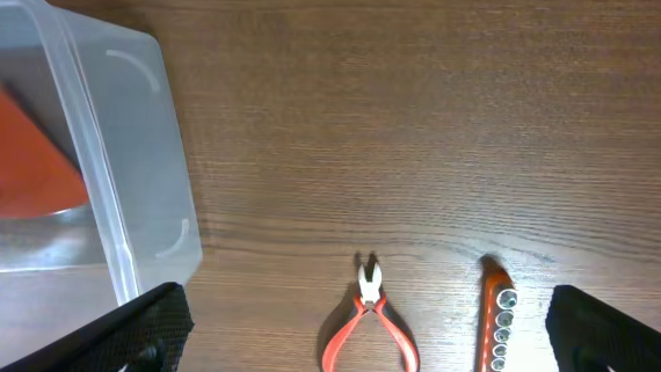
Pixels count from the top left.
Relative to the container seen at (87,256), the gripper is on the right.
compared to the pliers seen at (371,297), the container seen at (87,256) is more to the left in this shot.
